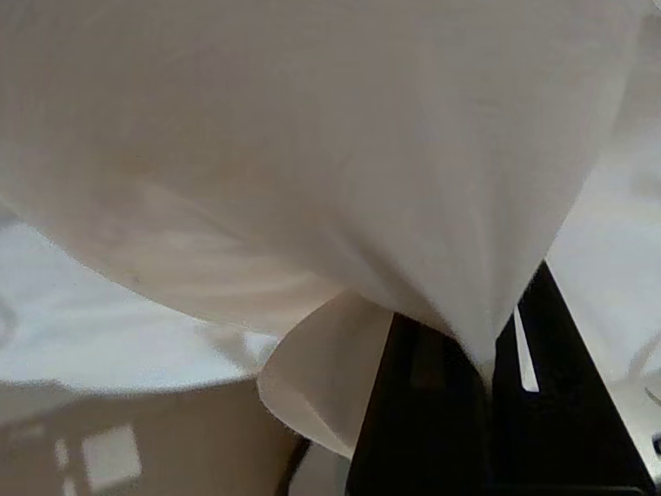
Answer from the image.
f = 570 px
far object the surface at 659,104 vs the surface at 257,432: The surface at 257,432
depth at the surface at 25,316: 50 centimetres
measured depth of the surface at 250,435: 95 centimetres
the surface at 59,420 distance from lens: 92 centimetres
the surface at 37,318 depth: 50 centimetres
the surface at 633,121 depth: 47 centimetres
